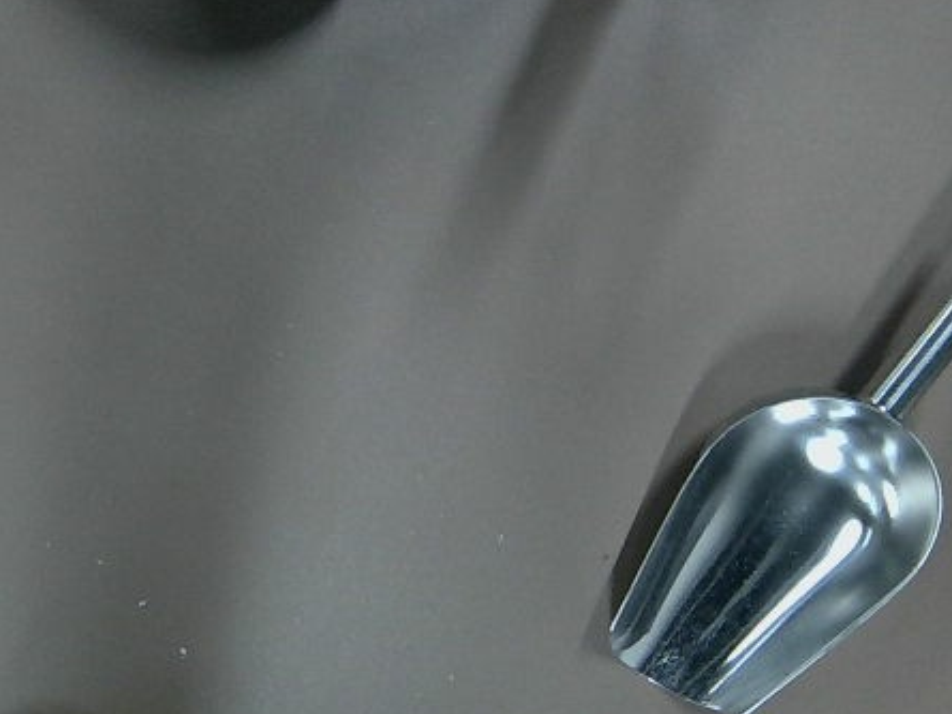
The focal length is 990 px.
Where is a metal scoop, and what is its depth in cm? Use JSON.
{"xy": [803, 518], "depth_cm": 40.1}
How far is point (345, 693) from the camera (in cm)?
42.2
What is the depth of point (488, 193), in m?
0.408
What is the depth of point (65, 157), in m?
0.399
